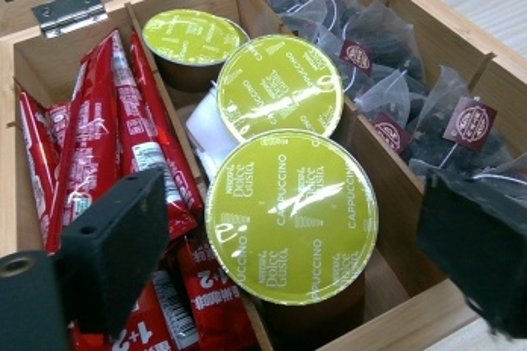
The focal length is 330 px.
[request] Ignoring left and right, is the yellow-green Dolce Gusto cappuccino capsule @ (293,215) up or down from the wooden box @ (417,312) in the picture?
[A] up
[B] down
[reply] A
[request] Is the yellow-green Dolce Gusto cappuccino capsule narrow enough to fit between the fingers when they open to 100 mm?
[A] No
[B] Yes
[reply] B
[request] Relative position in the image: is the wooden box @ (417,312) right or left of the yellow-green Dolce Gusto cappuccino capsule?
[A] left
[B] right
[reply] B
